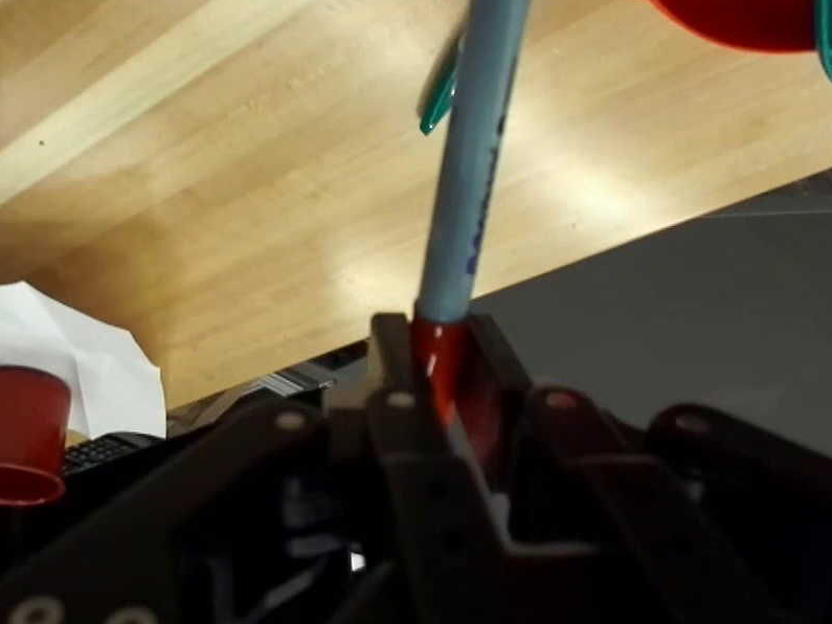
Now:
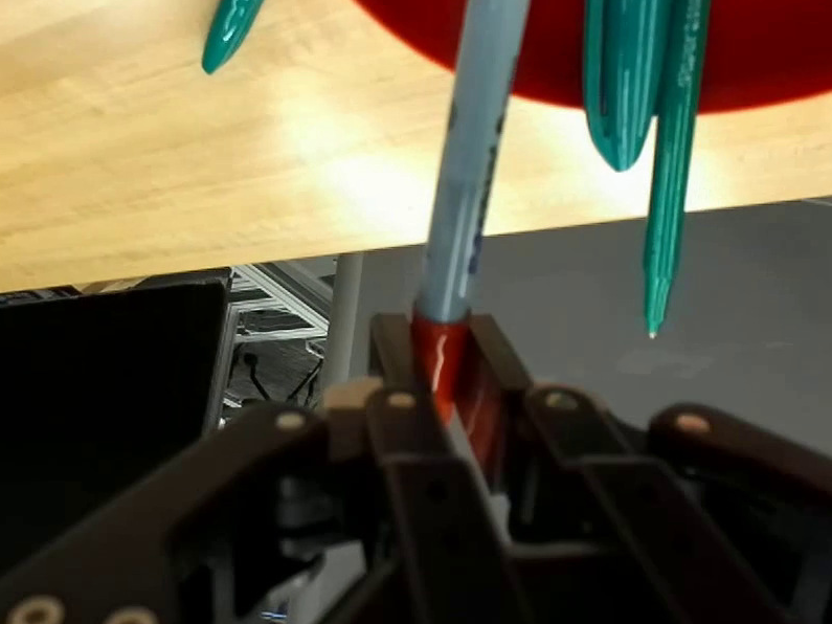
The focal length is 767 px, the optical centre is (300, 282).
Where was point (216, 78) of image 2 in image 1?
[430, 136]
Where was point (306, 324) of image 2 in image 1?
hidden
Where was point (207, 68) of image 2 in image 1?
[425, 129]
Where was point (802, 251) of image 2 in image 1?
out of view
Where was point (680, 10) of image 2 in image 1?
out of view
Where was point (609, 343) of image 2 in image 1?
[680, 388]
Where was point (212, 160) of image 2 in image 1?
[406, 219]
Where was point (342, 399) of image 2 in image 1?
on the gripper
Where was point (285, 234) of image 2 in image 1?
hidden
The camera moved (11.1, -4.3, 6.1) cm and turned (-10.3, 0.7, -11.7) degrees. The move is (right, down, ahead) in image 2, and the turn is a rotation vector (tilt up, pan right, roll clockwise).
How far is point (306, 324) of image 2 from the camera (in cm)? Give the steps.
Same point in image 1: hidden, so can't triangulate
Depth by eye ≈ 266.7 cm
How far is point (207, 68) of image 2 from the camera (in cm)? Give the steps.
Same point in image 1: (425, 129)
Lens distortion: small
Without the rotation = (425, 129) rotated by (10.3, -0.7, 11.7) degrees = (466, 10)
Shift in x = 466 - 207 = 259 px
Pixels from centre = 466 - 300 = 166 px
Depth = (focal length * move right - pixels from centre * move ahead) / shift = (767 * 11.1 - 166 * 6.1) / 259 = (8513.7 - 1012.6) / 259 = 7501.1 / 259 = 29.0 cm
